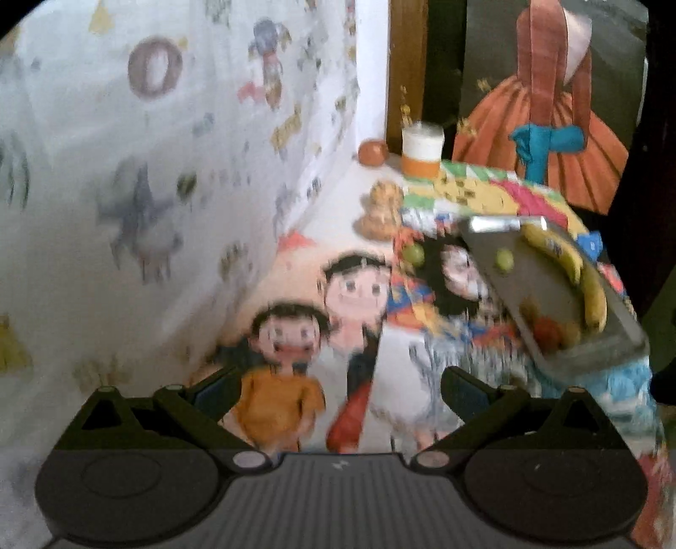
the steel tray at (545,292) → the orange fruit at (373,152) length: 43 cm
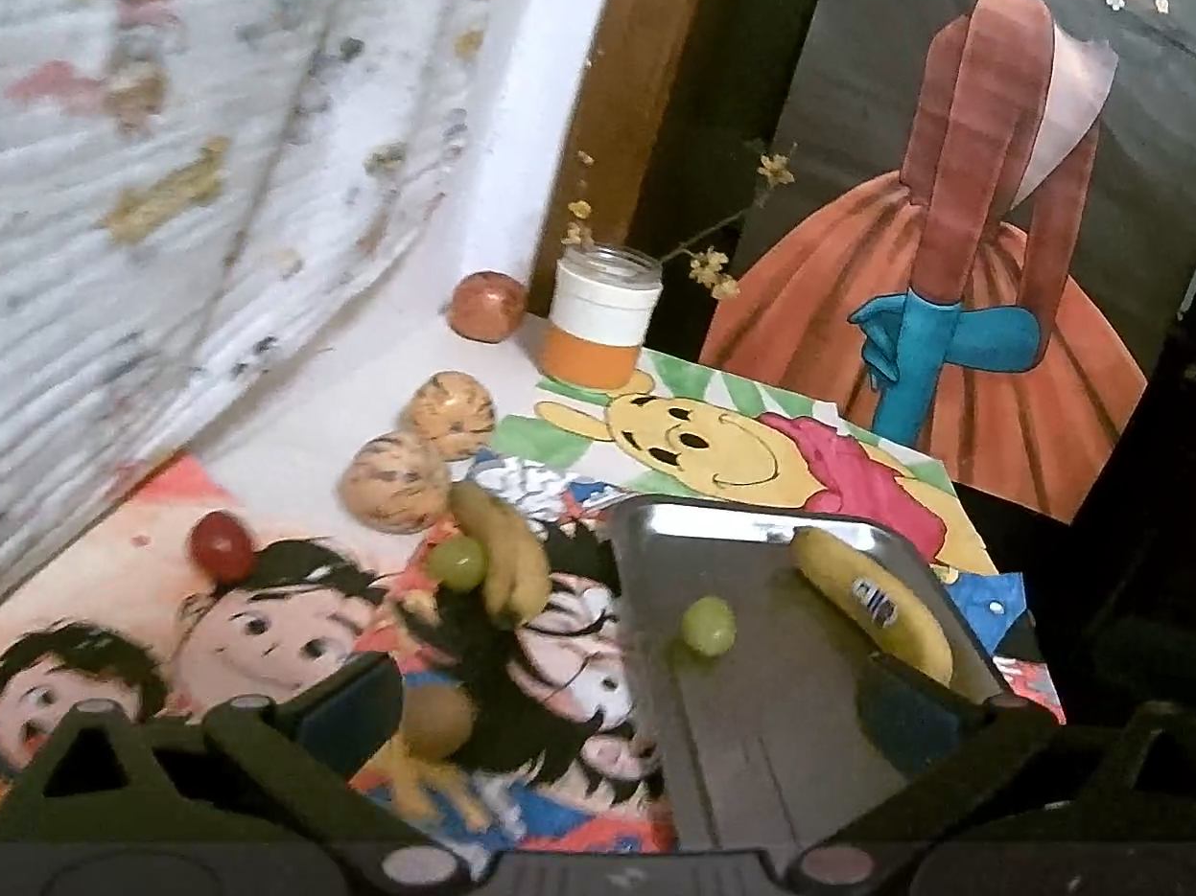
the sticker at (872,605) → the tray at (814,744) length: 10 cm
